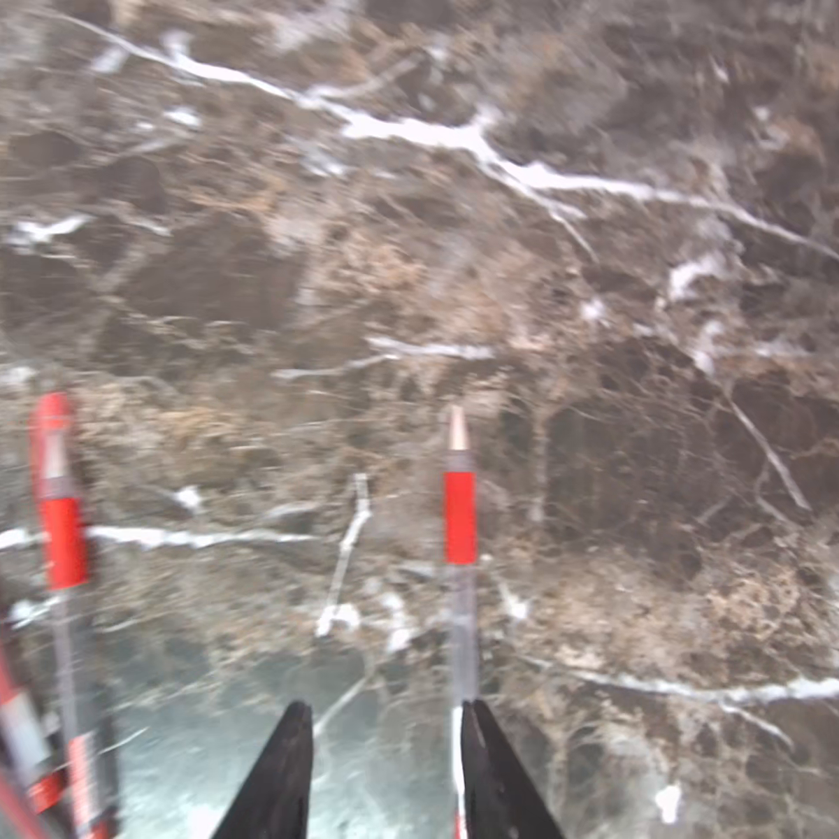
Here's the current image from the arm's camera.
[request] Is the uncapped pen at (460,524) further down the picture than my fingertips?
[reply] No.
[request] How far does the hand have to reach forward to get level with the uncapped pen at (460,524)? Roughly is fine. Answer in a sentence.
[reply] To be level with the uncapped pen at (460,524), the gripper must still advance 7 centimeters.
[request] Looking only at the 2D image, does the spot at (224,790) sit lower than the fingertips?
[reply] Yes.
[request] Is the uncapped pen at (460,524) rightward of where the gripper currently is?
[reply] Yes.
